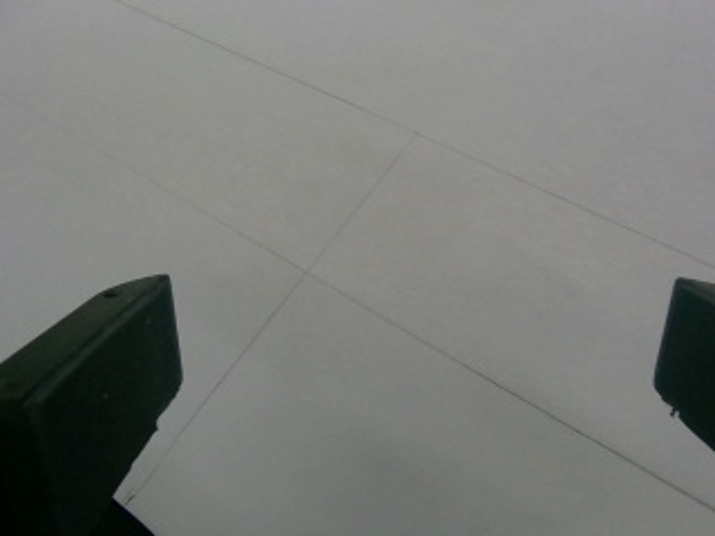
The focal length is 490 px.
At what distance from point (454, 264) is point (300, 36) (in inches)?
6.71

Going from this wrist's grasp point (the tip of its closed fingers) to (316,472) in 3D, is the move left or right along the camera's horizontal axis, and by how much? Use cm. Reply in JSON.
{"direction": "left", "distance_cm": 2.7}

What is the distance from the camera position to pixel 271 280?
0.695 ft

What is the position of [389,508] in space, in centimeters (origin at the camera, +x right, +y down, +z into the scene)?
(1.1, 8.3, 16.8)

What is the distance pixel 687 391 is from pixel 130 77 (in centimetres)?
29.7

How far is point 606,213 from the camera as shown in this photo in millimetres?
215

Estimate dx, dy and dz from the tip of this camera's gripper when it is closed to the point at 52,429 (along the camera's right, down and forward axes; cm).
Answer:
(-4.7, 1.2, -5.6)

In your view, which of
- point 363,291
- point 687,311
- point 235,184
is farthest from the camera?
point 235,184

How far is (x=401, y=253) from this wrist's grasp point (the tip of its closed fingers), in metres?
0.103

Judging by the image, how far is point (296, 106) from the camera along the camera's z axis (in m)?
0.258

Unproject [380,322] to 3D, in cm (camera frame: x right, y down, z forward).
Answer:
(1.0, 2.2, 19.9)

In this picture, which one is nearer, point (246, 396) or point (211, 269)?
point (246, 396)

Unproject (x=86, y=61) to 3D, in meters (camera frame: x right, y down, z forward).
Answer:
(-0.158, -0.120, 0.285)

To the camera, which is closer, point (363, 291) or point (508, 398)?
point (508, 398)

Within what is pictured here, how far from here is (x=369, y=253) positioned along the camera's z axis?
0.215 m

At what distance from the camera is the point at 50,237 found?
22.9cm

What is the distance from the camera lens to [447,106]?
0.252 m

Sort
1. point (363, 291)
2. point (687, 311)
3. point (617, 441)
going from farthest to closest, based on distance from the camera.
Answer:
point (363, 291), point (617, 441), point (687, 311)

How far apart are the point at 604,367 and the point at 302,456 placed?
0.392ft

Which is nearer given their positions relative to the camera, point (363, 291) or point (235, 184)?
point (363, 291)

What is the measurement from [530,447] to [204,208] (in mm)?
174

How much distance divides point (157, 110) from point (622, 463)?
0.270m

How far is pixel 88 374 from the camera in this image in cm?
6.3

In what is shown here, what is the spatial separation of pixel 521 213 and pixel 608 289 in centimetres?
4.9

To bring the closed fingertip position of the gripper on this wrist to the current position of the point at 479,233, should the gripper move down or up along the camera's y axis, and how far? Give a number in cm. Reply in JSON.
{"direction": "up", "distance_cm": 2.2}

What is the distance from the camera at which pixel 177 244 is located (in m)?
0.223

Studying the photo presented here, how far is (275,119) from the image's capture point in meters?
0.255
